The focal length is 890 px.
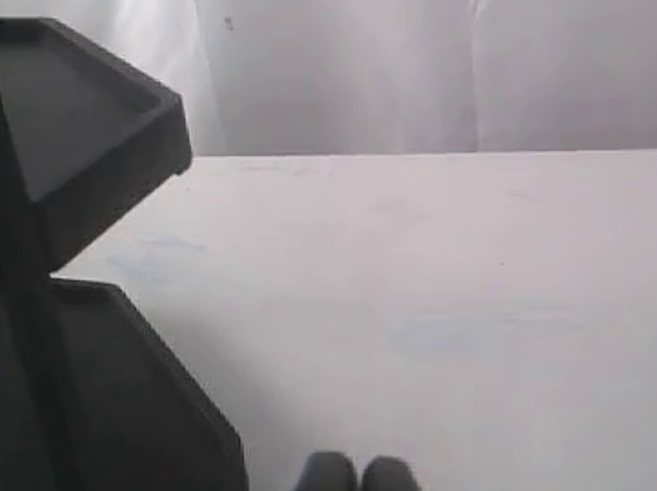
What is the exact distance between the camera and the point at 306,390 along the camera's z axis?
17.26 inches

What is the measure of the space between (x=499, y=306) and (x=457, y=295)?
2.7cm

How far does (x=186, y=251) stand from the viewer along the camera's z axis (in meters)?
0.589

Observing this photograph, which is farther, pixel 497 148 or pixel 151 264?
pixel 497 148

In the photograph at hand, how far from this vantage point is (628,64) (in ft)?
2.354

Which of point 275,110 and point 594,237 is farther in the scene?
point 275,110

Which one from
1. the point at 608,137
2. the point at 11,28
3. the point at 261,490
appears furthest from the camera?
the point at 608,137

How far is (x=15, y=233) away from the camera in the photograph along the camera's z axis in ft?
0.747

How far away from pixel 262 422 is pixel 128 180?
0.180 metres

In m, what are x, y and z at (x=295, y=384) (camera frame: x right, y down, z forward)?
(-0.016, 0.069, 0.443)

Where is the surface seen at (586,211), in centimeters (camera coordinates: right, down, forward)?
(16.8, -2.2, 58.0)

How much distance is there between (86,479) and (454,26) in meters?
0.562

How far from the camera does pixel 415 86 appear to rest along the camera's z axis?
30.55 inches

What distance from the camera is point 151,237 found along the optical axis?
0.614 metres

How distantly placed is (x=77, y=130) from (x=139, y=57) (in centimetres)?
56.1

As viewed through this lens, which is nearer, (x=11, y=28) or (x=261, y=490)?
(x=261, y=490)

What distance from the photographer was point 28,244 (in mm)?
231

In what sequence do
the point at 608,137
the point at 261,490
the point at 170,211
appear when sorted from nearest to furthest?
the point at 261,490 < the point at 170,211 < the point at 608,137

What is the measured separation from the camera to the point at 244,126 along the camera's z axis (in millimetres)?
837

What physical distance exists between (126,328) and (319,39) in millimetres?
389

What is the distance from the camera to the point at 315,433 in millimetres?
408

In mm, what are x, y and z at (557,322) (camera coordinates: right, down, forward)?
(121, 41, 469)

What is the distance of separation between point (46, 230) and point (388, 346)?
0.842 feet
